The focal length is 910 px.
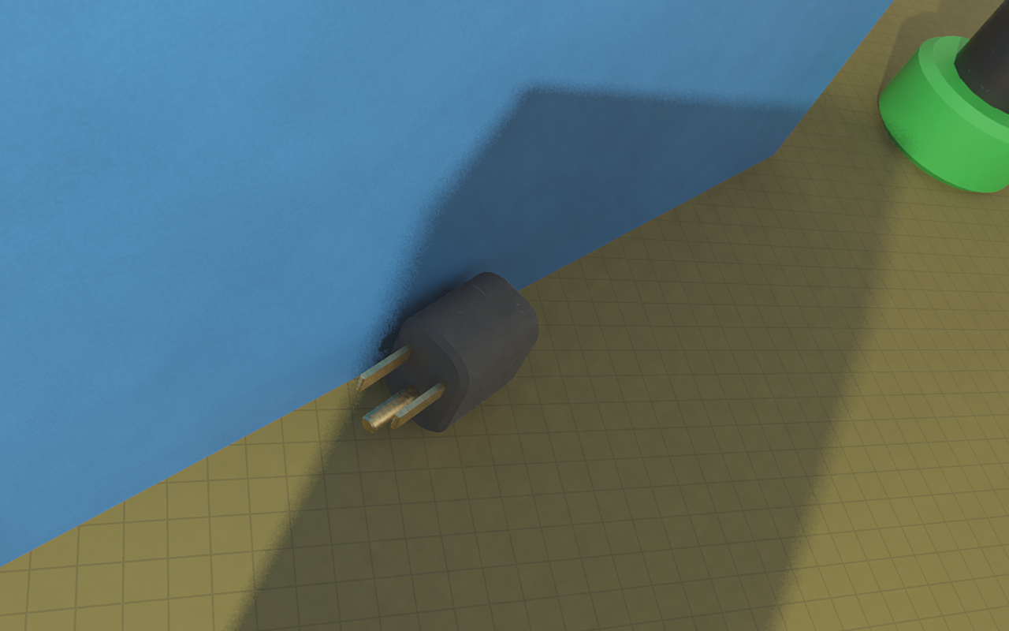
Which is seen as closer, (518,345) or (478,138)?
(478,138)

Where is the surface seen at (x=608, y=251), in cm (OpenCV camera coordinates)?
(3.5, -2.2, 30.6)

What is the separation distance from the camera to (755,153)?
0.349m

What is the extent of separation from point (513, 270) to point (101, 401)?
12.8cm

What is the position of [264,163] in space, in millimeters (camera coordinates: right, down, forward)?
(-38, -24, 144)

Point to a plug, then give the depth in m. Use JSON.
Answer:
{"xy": [453, 355], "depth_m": 0.217}

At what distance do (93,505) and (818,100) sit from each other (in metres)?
0.339

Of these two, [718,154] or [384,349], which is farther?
[718,154]

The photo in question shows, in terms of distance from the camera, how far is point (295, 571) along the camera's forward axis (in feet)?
0.690

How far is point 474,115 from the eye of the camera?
0.178 meters

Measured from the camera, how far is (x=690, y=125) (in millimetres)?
270

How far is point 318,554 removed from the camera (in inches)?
8.43

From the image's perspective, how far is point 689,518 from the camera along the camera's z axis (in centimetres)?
25.4

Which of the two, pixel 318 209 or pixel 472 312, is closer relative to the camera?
pixel 318 209

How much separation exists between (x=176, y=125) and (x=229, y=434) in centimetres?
11.1

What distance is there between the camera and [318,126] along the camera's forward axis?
14.6cm

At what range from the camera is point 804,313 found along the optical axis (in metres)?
0.320
